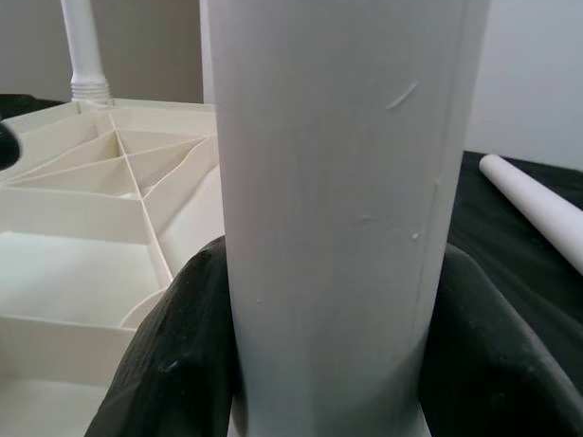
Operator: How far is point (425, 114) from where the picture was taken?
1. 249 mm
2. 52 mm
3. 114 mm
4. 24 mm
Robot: 2
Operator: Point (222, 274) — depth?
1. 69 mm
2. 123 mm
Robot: 1
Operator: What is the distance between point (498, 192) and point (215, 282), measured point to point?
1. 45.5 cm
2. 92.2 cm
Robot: 1
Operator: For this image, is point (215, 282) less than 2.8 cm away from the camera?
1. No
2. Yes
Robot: 1
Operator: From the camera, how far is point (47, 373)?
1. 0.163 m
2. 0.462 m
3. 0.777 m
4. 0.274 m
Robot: 1
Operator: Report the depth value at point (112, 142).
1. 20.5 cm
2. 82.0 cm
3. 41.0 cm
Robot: 3
